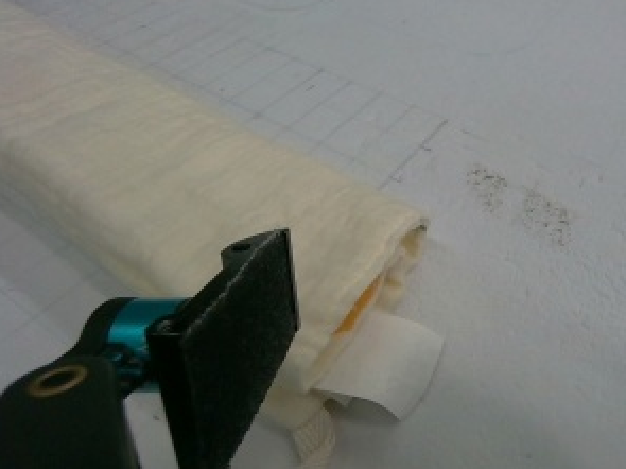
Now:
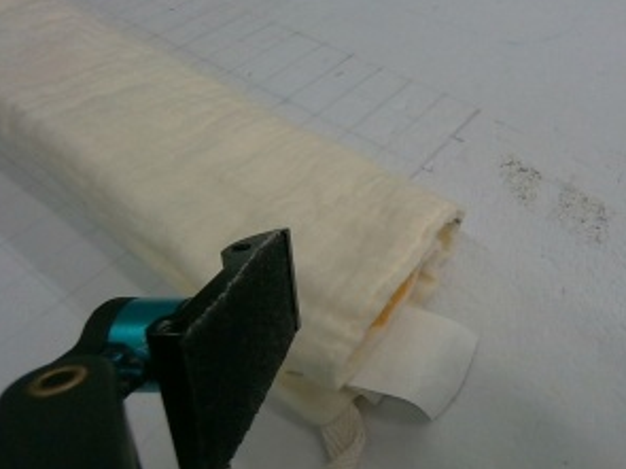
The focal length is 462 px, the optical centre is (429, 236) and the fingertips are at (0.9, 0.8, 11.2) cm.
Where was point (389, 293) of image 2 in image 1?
[353, 299]
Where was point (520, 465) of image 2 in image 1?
[486, 460]
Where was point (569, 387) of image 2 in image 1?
[532, 384]
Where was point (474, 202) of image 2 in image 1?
[441, 209]
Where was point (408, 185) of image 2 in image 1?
[374, 194]
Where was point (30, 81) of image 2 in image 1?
[5, 99]
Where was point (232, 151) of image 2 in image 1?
[204, 166]
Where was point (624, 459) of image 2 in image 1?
[585, 450]
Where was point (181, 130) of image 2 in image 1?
[153, 146]
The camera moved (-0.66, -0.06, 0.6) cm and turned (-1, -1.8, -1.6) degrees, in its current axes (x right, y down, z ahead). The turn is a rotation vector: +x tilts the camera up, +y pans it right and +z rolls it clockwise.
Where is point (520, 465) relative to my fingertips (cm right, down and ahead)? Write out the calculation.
In image 1: (486, 460)
Lens distortion: small
Without the rotation = (486, 460) rotated by (1, 1.8, 1.6) degrees = (494, 453)
Parallax in x = 494 - 520 = -26 px
Pixels from centre = 494 - 429 = 65 px
Depth = (focal length * move right - pixels from centre * move ahead) / parallax = (462 * (-0.66) - 65 * 0.6) / (-26) = (-304.92 - 39) / (-26) = -343.92 / (-26) = 13.2 cm
Right of the camera = (x - centre x) * depth / focal length = (520 - 429) * 13.2 / 462 = 2.6 cm
Down from the camera = (y - centre y) * depth / focal length = (465 - 236) * 13.2 / 462 = 6.5 cm
From the fingertips = (right, down, depth) - fingertips = (2.6, 6.5, 13.2) - (0.9, 0.8, 11.2) = (1.7, 5.7, 2.0) cm
If I closed now, would that point be between the fingertips? no
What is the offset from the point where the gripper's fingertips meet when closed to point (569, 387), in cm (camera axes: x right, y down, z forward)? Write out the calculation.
In image 1: (532, 384)
Lens distortion: small
Without the rotation = (532, 384) rotated by (1, 1.8, 1.6) degrees = (543, 379)
Parallax in x = 543 - 569 = -26 px
Pixels from centre = 543 - 429 = 114 px
Depth = (focal length * move right - pixels from centre * move ahead) / parallax = (462 * (-0.66) - 114 * 0.6) / (-26) = (-304.92 - 68.4) / (-26) = -373.32 / (-26) = 14.4 cm
Right of the camera = (x - centre x) * depth / focal length = (569 - 429) * 14.4 / 462 = 4.4 cm
Down from the camera = (y - centre y) * depth / focal length = (387 - 236) * 14.4 / 462 = 4.7 cm
From the fingertips = (right, down, depth) - fingertips = (4.4, 4.7, 14.4) - (0.9, 0.8, 11.2) = (3.5, 3.9, 3.2) cm
If I closed now, would that point be between the fingertips? no
